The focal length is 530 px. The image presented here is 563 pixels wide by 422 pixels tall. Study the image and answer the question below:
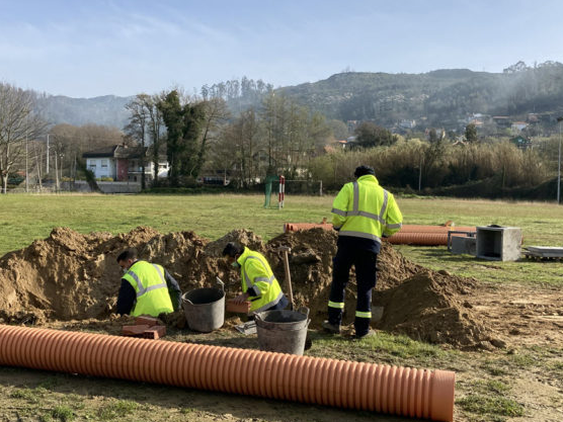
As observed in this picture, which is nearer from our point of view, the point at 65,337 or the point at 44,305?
the point at 65,337

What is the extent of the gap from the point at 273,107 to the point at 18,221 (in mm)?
44999

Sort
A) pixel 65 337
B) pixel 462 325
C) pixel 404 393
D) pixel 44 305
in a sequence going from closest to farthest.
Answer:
pixel 404 393
pixel 65 337
pixel 462 325
pixel 44 305

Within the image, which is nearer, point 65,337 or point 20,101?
point 65,337

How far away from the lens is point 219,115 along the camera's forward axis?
199 feet

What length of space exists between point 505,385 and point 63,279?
252 inches

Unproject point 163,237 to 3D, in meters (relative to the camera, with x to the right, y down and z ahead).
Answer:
(-1.97, 0.44, 8.66)

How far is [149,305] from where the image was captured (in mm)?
6199

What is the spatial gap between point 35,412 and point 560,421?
412 cm

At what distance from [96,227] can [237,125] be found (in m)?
45.4

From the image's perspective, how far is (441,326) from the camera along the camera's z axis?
20.6 ft

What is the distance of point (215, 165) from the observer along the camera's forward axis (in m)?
62.0

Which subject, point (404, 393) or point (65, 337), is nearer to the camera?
point (404, 393)

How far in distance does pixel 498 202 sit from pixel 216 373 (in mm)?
45667

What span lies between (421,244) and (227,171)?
48.5m

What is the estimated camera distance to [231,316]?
7213mm

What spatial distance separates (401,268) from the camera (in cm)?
868

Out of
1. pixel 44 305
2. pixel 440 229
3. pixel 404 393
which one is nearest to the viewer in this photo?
pixel 404 393

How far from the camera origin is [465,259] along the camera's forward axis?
12984 mm

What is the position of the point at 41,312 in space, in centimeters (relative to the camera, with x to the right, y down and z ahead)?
(-333, 140, 710)

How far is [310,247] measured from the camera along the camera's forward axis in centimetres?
886

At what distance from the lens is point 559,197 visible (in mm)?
48321

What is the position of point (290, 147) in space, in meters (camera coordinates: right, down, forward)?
(0.95, -7.43, 61.26)
